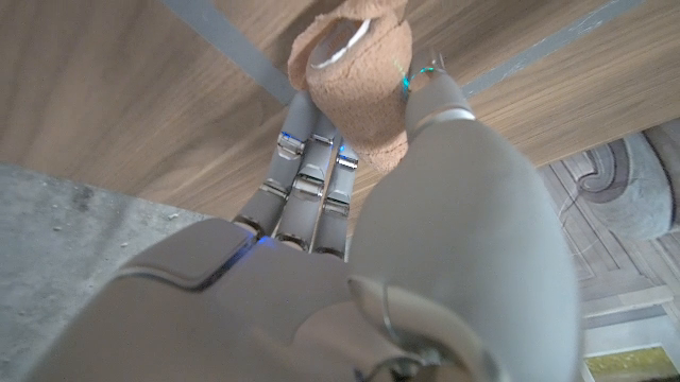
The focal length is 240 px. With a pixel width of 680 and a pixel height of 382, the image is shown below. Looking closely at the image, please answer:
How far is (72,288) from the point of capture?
0.21 m

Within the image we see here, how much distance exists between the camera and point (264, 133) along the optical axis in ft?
0.71

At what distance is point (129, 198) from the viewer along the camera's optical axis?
0.876ft

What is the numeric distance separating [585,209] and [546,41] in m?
0.29

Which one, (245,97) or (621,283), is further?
(621,283)

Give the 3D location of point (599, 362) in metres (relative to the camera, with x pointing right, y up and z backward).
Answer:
(0.336, -0.199, -0.312)

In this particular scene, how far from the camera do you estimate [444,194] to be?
56 millimetres

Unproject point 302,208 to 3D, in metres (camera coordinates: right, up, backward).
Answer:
(-0.021, -0.004, -0.115)

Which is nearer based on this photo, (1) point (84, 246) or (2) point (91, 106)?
(2) point (91, 106)

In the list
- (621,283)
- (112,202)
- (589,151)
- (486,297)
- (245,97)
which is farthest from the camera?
(589,151)

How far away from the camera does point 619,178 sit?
33.6cm

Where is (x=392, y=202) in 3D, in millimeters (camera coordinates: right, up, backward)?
(12, -1, -62)

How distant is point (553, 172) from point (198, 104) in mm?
489

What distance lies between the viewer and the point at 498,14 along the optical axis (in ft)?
0.51

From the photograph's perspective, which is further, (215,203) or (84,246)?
(215,203)

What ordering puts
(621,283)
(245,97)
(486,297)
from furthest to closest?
(621,283)
(245,97)
(486,297)

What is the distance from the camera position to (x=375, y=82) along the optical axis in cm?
9.9

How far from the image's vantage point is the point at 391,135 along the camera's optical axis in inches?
4.57

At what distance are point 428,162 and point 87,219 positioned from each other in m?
0.33

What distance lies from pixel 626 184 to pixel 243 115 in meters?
0.50

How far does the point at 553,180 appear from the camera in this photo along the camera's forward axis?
37.8 centimetres

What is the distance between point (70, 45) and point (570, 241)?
0.56 meters

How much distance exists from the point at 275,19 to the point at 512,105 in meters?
0.23
